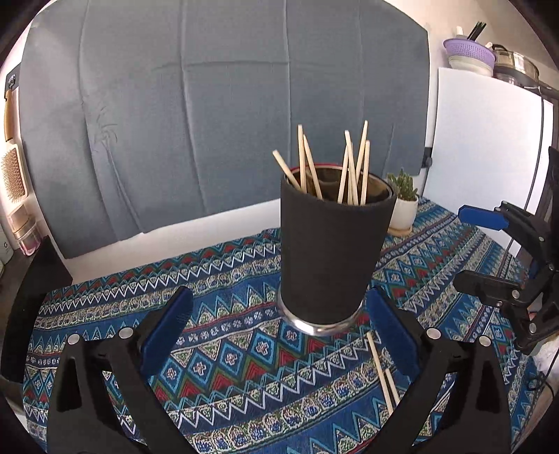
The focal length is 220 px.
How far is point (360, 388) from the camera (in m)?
0.162
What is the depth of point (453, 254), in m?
0.326
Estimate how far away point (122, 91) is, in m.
0.238
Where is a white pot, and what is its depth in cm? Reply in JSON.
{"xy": [404, 213], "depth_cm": 36.2}
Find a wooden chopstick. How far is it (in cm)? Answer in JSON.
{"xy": [286, 167], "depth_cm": 18.7}
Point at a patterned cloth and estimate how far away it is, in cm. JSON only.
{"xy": [241, 382], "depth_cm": 17.4}
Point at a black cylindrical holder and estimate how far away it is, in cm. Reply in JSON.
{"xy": [332, 241], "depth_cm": 16.3}
